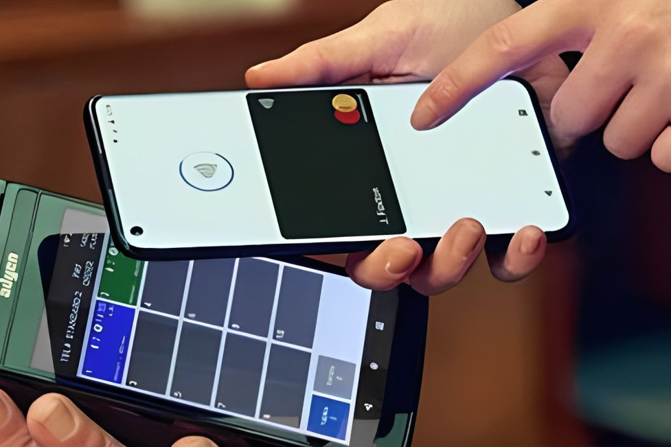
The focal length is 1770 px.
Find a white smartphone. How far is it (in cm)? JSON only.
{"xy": [316, 169], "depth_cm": 57.6}
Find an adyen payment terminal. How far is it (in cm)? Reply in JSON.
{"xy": [127, 339], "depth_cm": 54.7}
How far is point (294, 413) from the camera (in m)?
0.548
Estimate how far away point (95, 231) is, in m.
0.566
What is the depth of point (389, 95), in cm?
59.8
